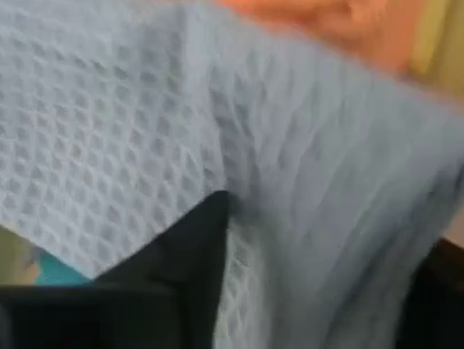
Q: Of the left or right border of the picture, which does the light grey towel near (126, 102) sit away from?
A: right
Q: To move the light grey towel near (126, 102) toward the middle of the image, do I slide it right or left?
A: right
